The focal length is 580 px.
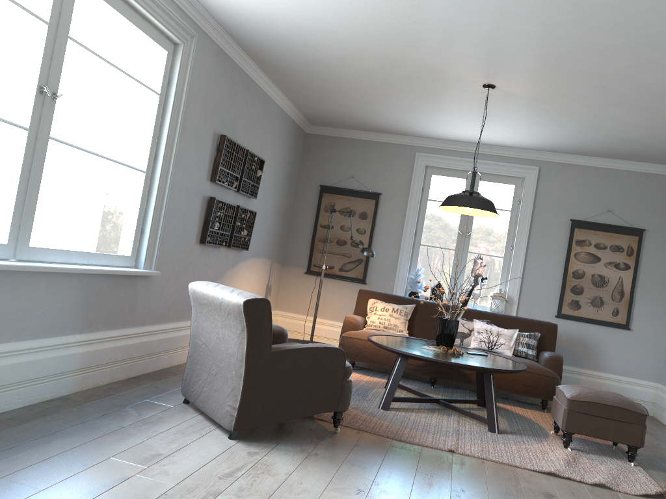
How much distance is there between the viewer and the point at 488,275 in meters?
6.81

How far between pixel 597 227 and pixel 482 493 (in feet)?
14.5

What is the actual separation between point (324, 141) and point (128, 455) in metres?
5.24

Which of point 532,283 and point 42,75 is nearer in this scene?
point 42,75

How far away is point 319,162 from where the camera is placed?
732cm

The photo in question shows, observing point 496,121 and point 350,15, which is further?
point 496,121

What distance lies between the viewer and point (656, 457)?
174 inches

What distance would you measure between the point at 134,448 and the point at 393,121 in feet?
15.4

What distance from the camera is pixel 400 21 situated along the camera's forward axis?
12.8 ft

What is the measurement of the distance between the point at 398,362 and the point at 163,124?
2498mm

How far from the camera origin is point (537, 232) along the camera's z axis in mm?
6685

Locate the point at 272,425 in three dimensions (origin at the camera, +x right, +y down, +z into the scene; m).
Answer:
(-0.37, 1.11, 3.55)

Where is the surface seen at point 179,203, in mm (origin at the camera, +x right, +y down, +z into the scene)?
(-1200, -328, 4499)

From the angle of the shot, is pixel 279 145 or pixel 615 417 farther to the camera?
pixel 279 145

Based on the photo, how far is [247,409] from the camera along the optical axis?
315 centimetres

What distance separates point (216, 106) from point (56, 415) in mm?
2789

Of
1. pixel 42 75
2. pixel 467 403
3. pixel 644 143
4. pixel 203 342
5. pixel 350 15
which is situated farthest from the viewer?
pixel 644 143

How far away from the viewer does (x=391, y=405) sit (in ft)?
15.1

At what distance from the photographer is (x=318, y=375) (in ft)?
11.2

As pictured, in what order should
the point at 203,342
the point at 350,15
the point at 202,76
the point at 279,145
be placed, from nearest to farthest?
the point at 203,342 → the point at 350,15 → the point at 202,76 → the point at 279,145

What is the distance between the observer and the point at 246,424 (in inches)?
124

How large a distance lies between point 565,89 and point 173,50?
3070 millimetres

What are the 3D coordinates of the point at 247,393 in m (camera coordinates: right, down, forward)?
(-0.47, 0.81, 3.14)
